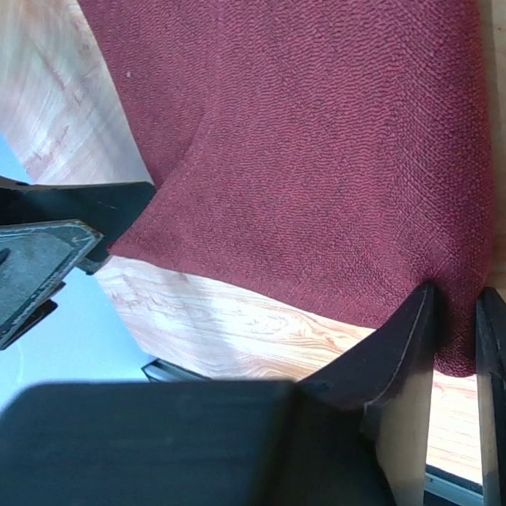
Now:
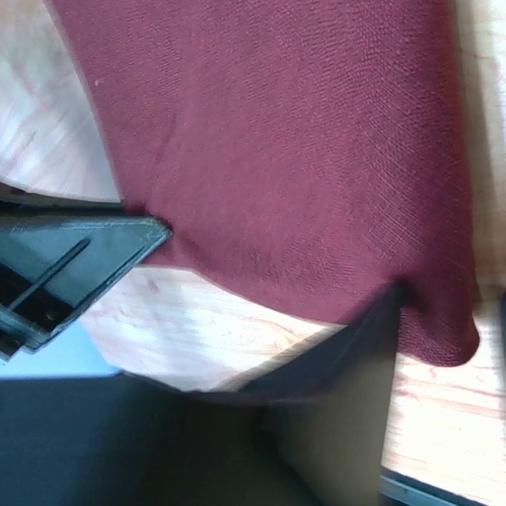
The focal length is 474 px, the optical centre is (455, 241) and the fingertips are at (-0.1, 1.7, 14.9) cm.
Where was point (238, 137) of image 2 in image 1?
[265, 126]
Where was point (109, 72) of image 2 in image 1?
[140, 65]
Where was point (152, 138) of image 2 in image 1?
[182, 130]
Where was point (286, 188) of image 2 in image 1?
[310, 183]
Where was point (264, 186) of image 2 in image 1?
[287, 179]
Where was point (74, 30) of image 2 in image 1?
[105, 22]
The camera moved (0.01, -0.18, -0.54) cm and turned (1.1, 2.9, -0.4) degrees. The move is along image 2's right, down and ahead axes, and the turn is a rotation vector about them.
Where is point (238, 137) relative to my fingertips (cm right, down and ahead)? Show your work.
Match in image 1: (265, 126)
Lens distortion: small
Without the rotation = (265, 126) rotated by (-1.1, -2.9, 0.4) degrees = (238, 132)
Disparity in y = 132 − 137 = -5 px, too small to triangulate
Estimated depth ≈ 17.7 cm
Right of the camera = (x − centre x) × depth ÷ focal length = (238 − 455) × 17.7 ÷ 474 = -8.1 cm
Down from the camera = (y − centre y) × depth ÷ focal length = (137 − 241) × 17.7 ÷ 474 = -3.9 cm
From the fingertips = (right, down, depth) − fingertips = (-8.1, -3.9, 17.7) − (-0.1, 1.7, 14.9) = (-8.0, -5.6, 2.8) cm
Would closing now pinch that exact spot? no
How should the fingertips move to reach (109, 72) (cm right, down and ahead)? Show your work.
Match in image 1: (140, 65)
Lens distortion: small
Without the rotation = (140, 65) rotated by (-1.1, -2.9, 0.4) degrees = (108, 67)
Disparity in y = 67 − 72 = -5 px, too small to triangulate
Estimated depth ≈ 21.5 cm
Right of the camera ≈ -15.9 cm
Down from the camera ≈ -7.7 cm
From the fingertips = (right, down, depth) − fingertips = (-15.9, -7.7, 21.5) − (-0.1, 1.7, 14.9) = (-15.8, -9.4, 6.6) cm
Would closing now pinch that exact spot? no
